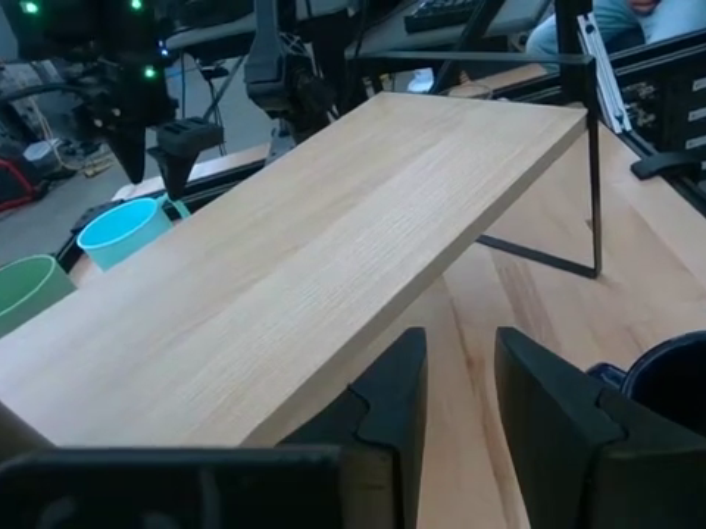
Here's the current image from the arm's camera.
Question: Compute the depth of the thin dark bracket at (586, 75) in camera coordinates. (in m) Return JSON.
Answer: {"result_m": 0.283}

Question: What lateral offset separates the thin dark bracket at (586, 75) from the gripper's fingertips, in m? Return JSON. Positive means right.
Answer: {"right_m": 0.089}

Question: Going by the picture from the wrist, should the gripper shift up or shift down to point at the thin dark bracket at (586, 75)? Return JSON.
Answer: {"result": "up"}

